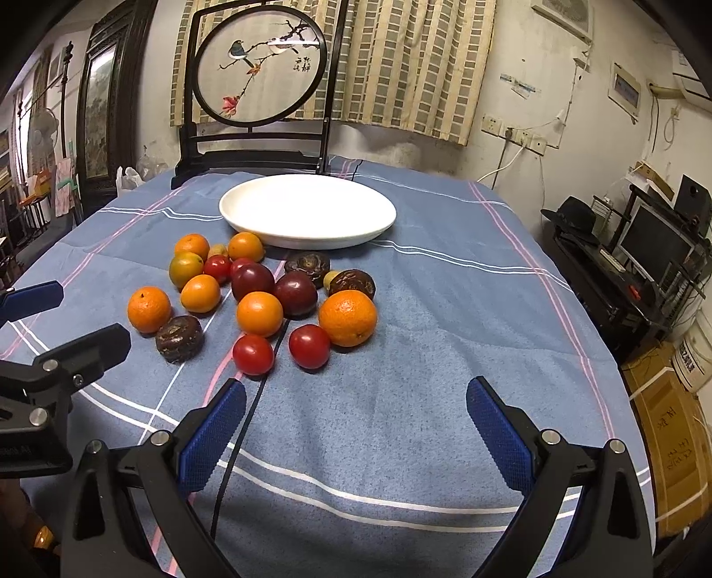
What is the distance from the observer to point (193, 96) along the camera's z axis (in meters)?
0.41

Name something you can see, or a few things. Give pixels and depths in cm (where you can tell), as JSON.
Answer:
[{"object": "large orange", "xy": [347, 318], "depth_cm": 19.9}, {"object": "empty white plate", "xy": [267, 205], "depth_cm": 40.1}, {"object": "dark stand", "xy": [260, 67]}, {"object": "thin black cable", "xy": [242, 433]}]

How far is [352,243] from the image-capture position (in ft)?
1.03

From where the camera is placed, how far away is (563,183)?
98.7 centimetres

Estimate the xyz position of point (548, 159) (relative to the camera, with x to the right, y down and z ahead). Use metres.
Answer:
(0.910, -0.685, 0.941)

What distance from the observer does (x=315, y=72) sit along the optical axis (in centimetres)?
39.7

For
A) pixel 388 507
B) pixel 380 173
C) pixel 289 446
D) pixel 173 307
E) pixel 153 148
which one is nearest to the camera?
pixel 388 507

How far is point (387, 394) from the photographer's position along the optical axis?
0.624 ft

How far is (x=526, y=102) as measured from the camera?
804 mm

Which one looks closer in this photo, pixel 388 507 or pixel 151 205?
pixel 388 507

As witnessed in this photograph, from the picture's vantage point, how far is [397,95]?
2.856ft

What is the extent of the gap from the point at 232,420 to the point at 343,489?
8.8 centimetres

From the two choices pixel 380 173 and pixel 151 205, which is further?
pixel 380 173

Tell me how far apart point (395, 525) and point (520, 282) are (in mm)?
320

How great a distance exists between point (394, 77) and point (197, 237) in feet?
3.38

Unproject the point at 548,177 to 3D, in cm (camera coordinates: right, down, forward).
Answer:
(92.9, -61.1, 99.2)

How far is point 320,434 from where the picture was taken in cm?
16.0

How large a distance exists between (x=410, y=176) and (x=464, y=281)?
460 millimetres
